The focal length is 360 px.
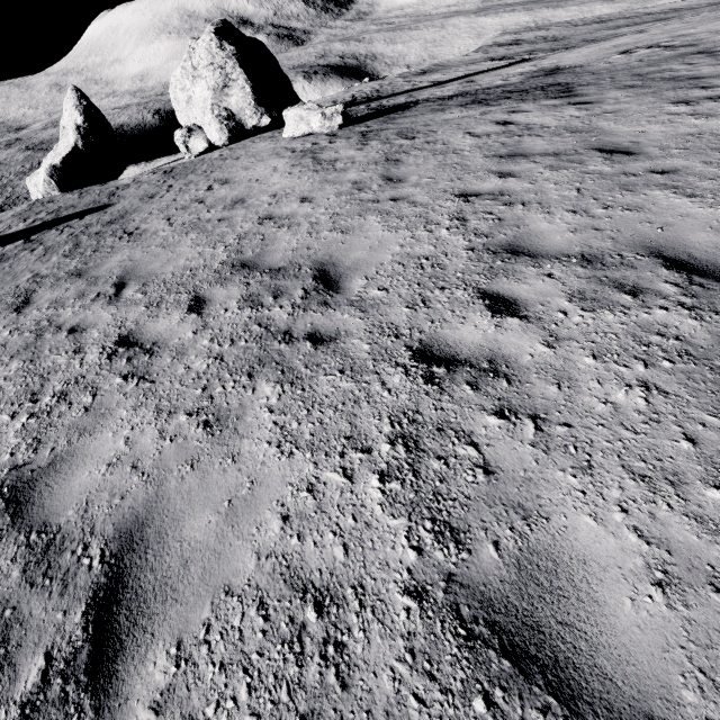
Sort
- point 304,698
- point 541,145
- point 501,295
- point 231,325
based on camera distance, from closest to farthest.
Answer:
point 304,698, point 501,295, point 231,325, point 541,145

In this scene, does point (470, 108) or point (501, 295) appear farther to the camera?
point (470, 108)

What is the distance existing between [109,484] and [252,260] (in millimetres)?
4062

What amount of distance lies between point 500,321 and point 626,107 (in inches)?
332

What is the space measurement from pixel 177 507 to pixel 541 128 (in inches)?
407

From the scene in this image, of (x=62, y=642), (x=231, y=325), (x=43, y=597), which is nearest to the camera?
(x=62, y=642)

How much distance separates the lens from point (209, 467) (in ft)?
10.0

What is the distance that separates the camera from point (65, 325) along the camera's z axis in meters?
5.66

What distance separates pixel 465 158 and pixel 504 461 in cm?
752

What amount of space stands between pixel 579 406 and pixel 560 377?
12.6 inches

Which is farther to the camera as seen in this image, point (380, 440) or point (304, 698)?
point (380, 440)

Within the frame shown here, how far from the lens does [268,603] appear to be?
2.21 m

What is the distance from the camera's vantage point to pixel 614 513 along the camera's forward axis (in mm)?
2197

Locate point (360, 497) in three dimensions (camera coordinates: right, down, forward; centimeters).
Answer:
(0, 99, 259)

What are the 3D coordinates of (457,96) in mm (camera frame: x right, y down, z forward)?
(4346, -11782, 16078)

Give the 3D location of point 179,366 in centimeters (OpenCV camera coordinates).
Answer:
(-210, 7, 420)

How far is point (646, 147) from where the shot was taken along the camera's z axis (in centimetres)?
629

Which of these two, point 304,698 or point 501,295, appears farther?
point 501,295

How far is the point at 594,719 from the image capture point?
5.31ft

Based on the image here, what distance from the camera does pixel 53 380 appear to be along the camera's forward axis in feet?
14.8

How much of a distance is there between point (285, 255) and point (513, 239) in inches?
137

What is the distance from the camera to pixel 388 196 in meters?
7.07

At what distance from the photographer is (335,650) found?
77.9 inches
